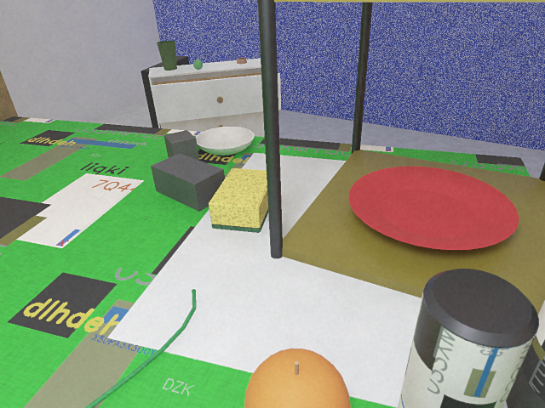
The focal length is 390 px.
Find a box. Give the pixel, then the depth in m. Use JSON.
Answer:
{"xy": [187, 180], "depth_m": 0.515}

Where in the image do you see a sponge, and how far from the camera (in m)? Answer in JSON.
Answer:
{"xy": [240, 201], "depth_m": 0.473}

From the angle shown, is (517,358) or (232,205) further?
(232,205)

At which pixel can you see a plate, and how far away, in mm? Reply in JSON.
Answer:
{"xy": [433, 207], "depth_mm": 487}

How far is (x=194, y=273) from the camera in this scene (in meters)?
0.424

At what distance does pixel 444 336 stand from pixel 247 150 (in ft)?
1.802

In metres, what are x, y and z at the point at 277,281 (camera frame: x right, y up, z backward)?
(0.005, -0.081, -0.408)

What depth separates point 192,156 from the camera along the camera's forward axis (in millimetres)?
662

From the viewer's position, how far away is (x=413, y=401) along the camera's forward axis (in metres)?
0.230

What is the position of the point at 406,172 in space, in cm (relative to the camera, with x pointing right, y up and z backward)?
(18.6, 4.4, -54.5)

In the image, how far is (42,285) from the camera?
41.8 centimetres

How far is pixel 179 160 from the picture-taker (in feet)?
1.871

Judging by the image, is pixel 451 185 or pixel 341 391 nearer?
pixel 341 391

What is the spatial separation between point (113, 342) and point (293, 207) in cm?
27.4

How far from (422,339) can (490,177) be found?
16.95 inches

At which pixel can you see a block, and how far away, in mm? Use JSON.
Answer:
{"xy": [181, 144], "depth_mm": 643}

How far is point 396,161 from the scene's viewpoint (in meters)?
0.612

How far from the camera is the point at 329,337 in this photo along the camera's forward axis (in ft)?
1.133

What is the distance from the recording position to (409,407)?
23.7 centimetres

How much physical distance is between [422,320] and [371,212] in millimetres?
271

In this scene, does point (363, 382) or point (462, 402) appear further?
point (363, 382)
